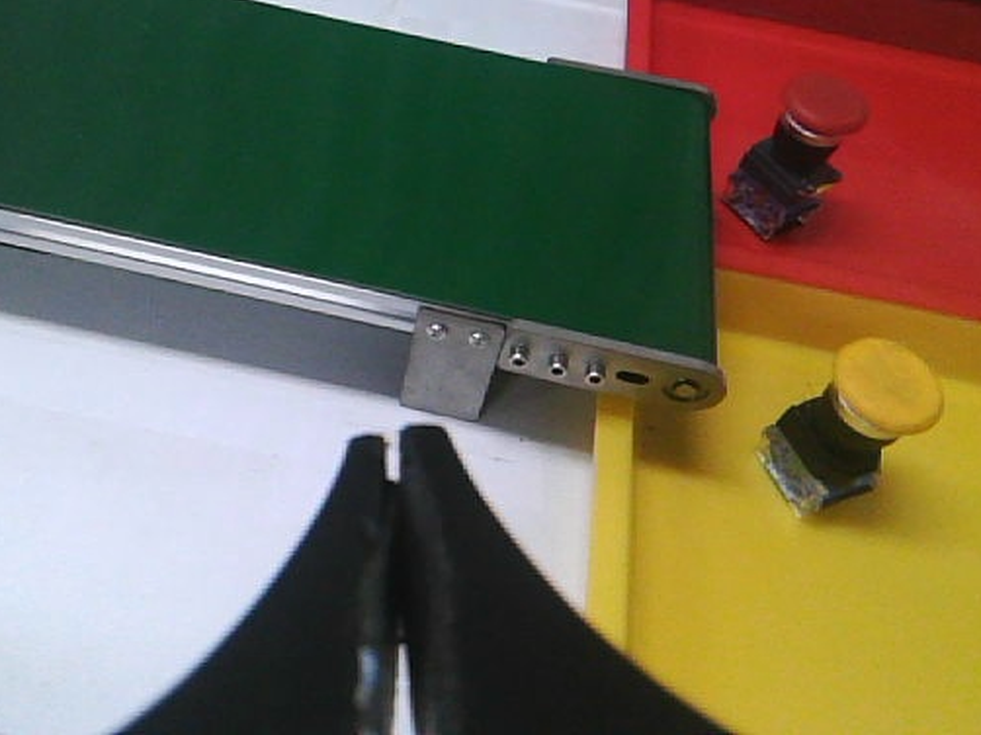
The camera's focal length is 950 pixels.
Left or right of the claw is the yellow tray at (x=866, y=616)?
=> Should be right.
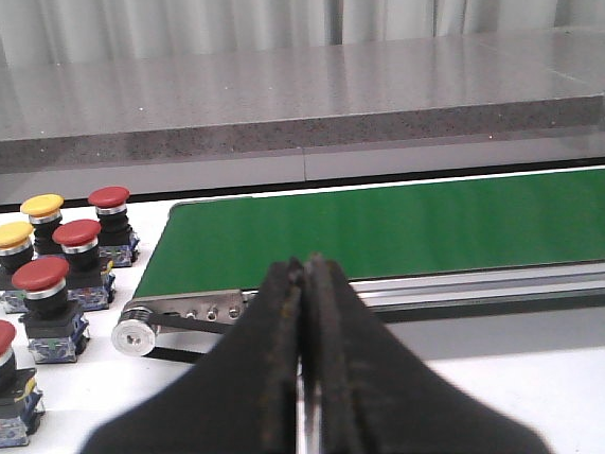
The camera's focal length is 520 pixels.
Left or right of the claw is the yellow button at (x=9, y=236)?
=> Should be left.
